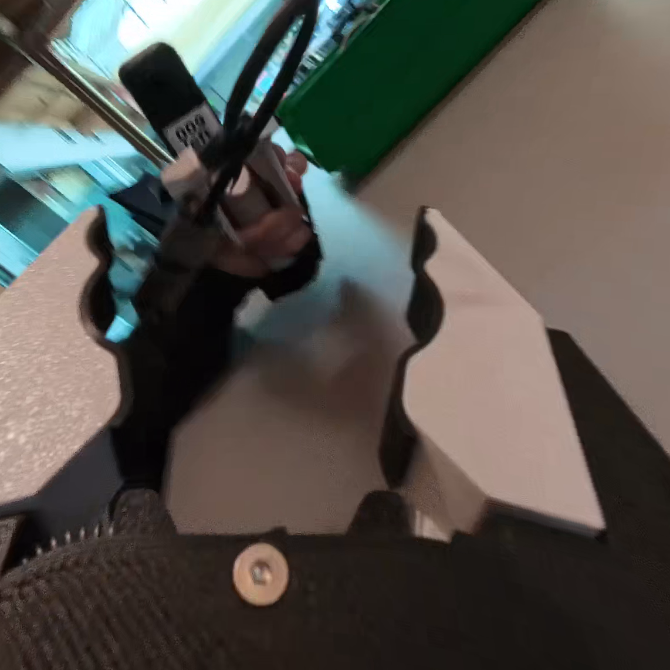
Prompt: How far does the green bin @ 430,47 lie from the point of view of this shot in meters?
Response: 0.403 meters

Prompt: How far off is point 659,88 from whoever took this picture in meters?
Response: 0.223 meters

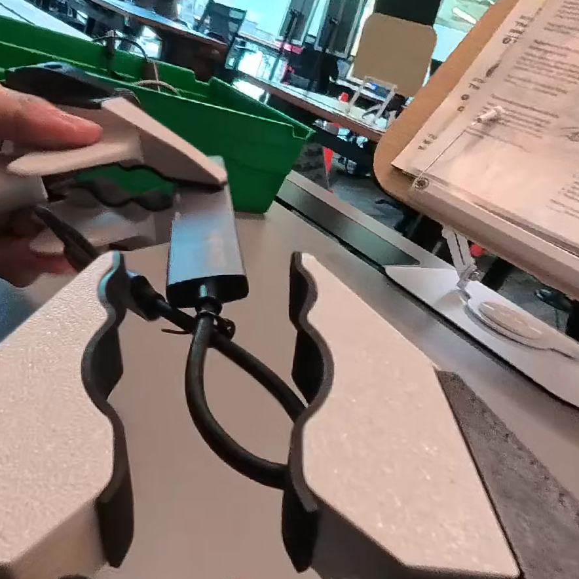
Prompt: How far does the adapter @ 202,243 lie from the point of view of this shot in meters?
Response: 0.155 meters

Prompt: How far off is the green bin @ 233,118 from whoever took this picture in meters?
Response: 0.491 meters

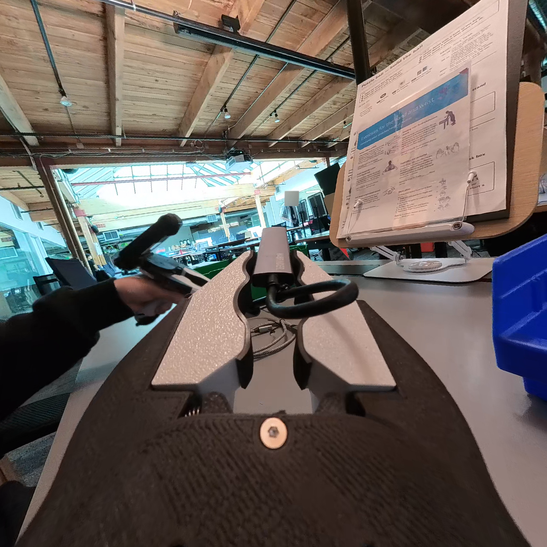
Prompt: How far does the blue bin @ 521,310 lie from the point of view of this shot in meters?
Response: 0.169 meters

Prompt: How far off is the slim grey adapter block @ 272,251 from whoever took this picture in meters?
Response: 0.147 meters

